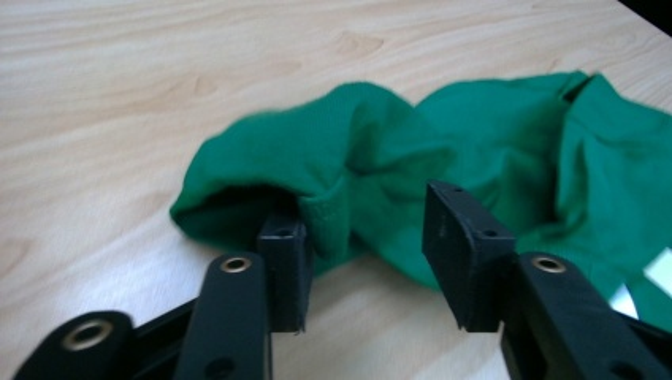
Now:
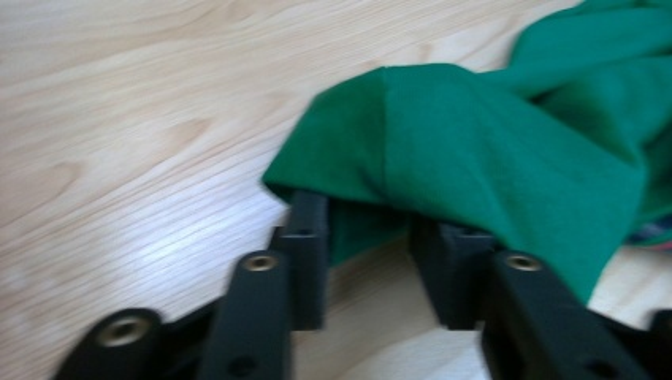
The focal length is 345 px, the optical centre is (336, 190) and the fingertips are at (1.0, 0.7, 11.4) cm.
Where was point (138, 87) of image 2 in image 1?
[100, 161]
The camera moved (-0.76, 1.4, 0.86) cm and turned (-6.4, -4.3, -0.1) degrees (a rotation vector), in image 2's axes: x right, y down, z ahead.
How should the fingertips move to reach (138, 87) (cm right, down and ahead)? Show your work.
Match in image 1: (100, 161)
Lens distortion: small
With the camera's turn undone = (100, 161) rotated by (6.4, 4.3, 0.1) degrees = (133, 124)
Shift in y = 124 - 87 = 37 px
Pixels from centre = 124 - 190 = -66 px
Depth = (focal length · move down - pixels from centre · move ahead) / shift = (345 · 1.4 - (-66) · 0.86) / 37 = (483 - (-56.76)) / 37 = 539.76 / 37 = 14.6 cm
Right of the camera = (x - centre x) · depth / focal length = (138 - 336) · 14.6 / 345 = -8.4 cm
Down from the camera = (y - centre y) · depth / focal length = (87 - 190) · 14.6 / 345 = -4.4 cm
Offset = (right, down, depth) - fingertips = (-8.4, -4.4, 14.6) - (1.0, 0.7, 11.4) = (-9.4, -5.1, 3.2) cm
Between the fingers? no
